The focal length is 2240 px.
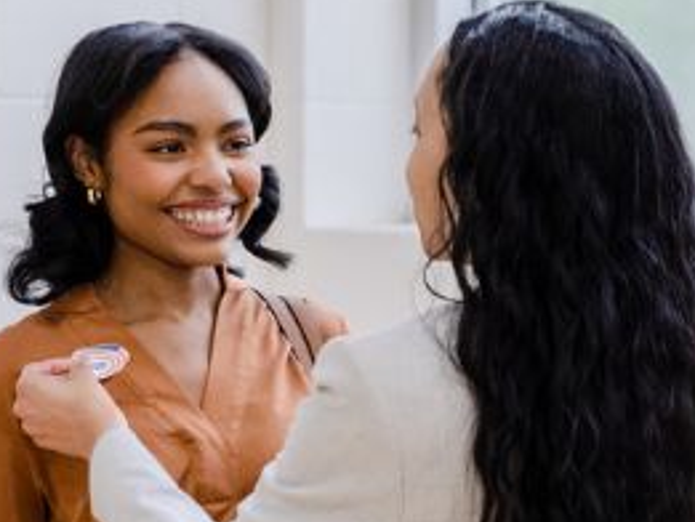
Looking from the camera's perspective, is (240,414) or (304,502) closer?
(304,502)

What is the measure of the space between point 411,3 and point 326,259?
45cm

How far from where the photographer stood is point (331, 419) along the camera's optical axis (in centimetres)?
172

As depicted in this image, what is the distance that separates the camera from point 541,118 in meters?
1.71

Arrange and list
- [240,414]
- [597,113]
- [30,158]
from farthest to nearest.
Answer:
1. [30,158]
2. [240,414]
3. [597,113]

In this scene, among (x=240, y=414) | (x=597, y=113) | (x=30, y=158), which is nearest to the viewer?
(x=597, y=113)

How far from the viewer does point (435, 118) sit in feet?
5.86

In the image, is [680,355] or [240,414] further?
[240,414]

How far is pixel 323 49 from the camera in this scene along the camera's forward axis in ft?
11.5

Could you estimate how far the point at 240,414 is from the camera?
2305 millimetres

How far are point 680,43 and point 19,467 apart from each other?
133 centimetres

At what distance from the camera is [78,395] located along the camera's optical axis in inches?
82.9

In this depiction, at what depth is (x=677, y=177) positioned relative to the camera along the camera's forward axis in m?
1.75

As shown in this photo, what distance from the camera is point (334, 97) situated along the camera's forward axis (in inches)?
139

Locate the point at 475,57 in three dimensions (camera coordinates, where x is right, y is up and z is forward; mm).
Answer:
(100, 159, 1744)

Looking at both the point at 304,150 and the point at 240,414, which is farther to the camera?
the point at 304,150

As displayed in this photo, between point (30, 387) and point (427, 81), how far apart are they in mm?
566

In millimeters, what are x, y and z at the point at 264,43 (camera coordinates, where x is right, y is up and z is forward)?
(-131, 345, 3559)

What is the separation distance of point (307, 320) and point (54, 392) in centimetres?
41

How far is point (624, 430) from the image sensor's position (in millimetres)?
1687

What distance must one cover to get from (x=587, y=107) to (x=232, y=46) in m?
0.82

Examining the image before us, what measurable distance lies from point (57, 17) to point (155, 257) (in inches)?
40.0

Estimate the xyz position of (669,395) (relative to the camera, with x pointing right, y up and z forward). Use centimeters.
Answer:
(25, -10, 172)
